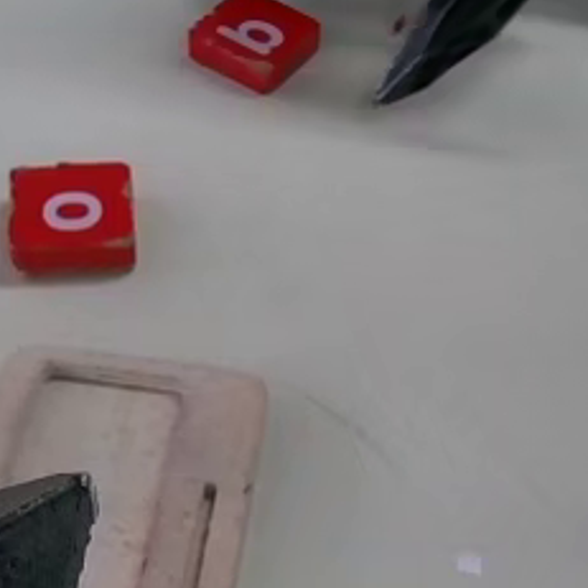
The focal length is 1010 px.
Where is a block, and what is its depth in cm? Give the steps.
Location: (253, 39)
Endpoints: (207, 16), (302, 64)
Apparent size = sqrt((302 - 207)^2 + (64 - 16)^2) = 106 px
True size ≈ 3.2 cm
Depth = focal length * true size / apparent size = 1010 * 3.2 / 106 = 30.5 cm
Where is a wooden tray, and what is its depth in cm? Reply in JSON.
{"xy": [161, 434], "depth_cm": 22.4}
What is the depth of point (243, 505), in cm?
21.7
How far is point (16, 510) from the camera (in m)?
0.086
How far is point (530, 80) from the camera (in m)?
0.319
